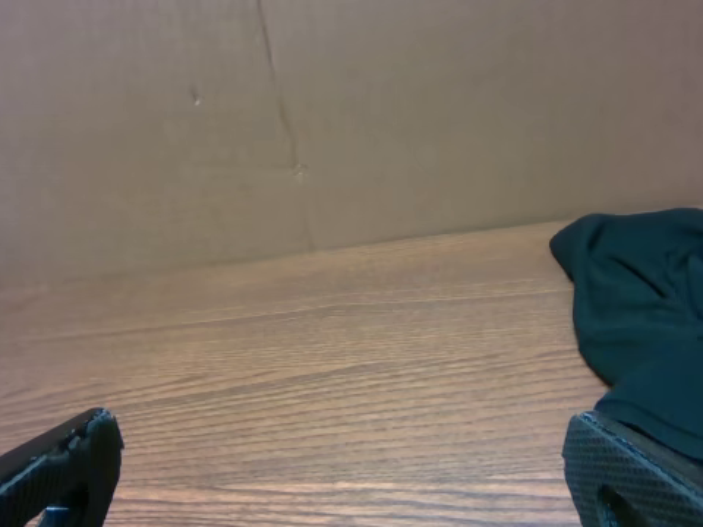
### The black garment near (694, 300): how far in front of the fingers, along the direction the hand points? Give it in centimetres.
26.5 cm.

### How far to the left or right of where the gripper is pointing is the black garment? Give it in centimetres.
Right 28.6 cm.

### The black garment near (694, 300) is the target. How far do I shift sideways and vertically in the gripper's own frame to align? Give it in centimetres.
Right 28.6 cm and down 11.7 cm.

